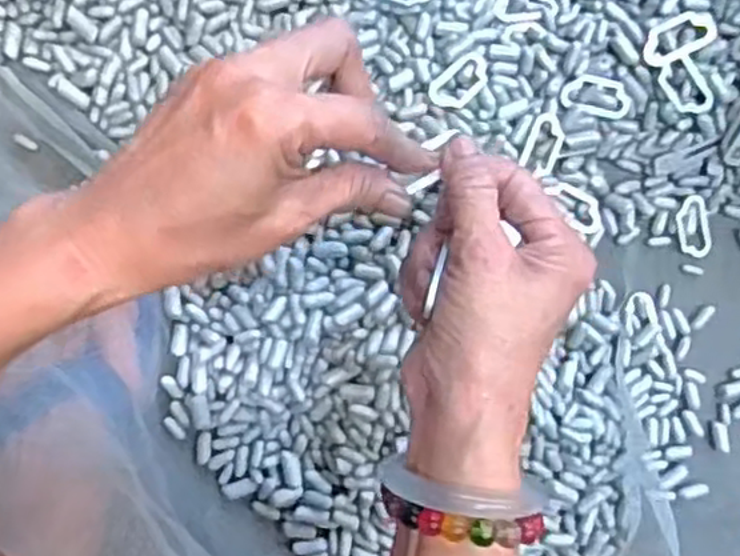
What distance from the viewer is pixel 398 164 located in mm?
318

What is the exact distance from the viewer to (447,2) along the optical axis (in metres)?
0.467

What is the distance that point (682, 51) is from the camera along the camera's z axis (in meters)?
0.451

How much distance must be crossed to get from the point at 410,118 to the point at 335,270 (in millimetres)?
92

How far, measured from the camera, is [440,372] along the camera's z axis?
12.30 inches

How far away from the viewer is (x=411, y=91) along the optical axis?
1.512 feet

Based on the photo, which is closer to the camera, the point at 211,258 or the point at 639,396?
the point at 211,258

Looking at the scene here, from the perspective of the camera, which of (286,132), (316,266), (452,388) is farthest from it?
(316,266)

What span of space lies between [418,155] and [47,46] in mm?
258

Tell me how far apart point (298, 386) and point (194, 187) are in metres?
0.218

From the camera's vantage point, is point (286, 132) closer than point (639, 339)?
Yes

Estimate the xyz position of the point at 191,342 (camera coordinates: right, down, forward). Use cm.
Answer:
(-9.8, 3.5, 46.6)

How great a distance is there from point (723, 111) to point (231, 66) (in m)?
0.306

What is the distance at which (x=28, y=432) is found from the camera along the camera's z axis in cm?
42.8

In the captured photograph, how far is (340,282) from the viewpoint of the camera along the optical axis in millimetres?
458

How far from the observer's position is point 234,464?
0.486m

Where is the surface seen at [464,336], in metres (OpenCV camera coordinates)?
(0.034, 0.021, 0.307)

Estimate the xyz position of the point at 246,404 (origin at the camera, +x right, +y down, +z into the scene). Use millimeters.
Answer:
(-69, 71, 477)

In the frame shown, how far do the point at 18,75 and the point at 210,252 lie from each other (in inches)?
9.73

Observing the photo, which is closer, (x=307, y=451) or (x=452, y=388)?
(x=452, y=388)

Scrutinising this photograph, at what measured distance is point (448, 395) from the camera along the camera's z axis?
0.311 metres

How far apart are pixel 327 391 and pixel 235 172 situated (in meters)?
0.218

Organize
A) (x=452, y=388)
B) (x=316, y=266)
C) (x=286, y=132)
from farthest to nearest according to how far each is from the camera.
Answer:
1. (x=316, y=266)
2. (x=452, y=388)
3. (x=286, y=132)
